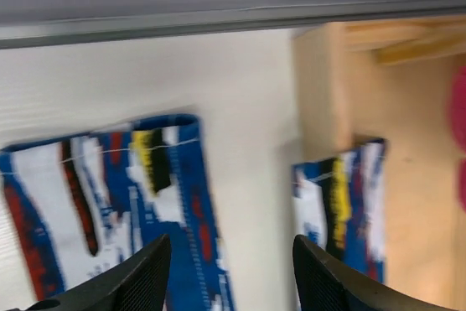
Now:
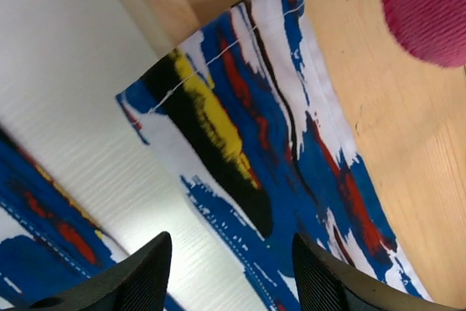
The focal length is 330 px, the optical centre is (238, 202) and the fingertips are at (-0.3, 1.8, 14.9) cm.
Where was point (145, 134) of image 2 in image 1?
[300, 191]
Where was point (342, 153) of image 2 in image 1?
[377, 251]
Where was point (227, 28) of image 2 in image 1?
[360, 154]
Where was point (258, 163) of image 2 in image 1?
[349, 232]
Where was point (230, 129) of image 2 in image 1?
[347, 206]
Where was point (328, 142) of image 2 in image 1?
[373, 239]
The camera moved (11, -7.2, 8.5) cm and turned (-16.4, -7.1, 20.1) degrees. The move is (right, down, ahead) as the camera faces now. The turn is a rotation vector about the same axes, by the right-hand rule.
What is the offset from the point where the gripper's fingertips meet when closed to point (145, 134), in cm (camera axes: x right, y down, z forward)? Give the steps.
Match in image 1: (300, 191)
Lens distortion: small
With the camera's turn undone = (300, 191) rotated by (16.4, 7.1, -20.1) degrees = (322, 62)
Disparity in x = 322 - 145 = 177 px
Pixels from centre = 322 - 238 = 84 px
Depth = (focal length * move right - pixels from centre * move ahead) / disparity = (330 * 11 - 84 * 8.5) / 177 = (3630 - 714) / 177 = 2916 / 177 = 16.5 cm
Right of the camera = (x - centre x) * depth / focal length = (145 - 238) * 16.5 / 330 = -4.7 cm
Down from the camera = (y - centre y) * depth / focal length = (134 - 202) * 16.5 / 330 = -3.4 cm
From the fingertips = (right, down, depth) - fingertips = (-4.7, -3.4, 16.5) - (-0.3, 1.8, 14.9) = (-4.4, -5.2, 1.6) cm
Would closing now pinch that exact spot? no
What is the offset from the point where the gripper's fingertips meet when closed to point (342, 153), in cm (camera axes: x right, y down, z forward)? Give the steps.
Match in image 1: (377, 251)
Lens distortion: small
With the camera's turn undone = (377, 251) rotated by (16.4, 7.1, -20.1) degrees = (423, 95)
Disparity in x = 423 - 342 = 81 px
Pixels from centre = 423 - 238 = 185 px
Depth = (focal length * move right - pixels from centre * move ahead) / disparity = (330 * 11 - 185 * 8.5) / 81 = (3630 - 1572.5) / 81 = 2057.5 / 81 = 25.4 cm
Right of the camera = (x - centre x) * depth / focal length = (342 - 238) * 25.4 / 330 = 8.0 cm
Down from the camera = (y - centre y) * depth / focal length = (153 - 202) * 25.4 / 330 = -3.8 cm
From the fingertips = (right, down, depth) - fingertips = (8.0, -3.8, 25.4) - (-0.3, 1.8, 14.9) = (8.3, -5.6, 10.5) cm
Would closing now pinch that exact spot? no
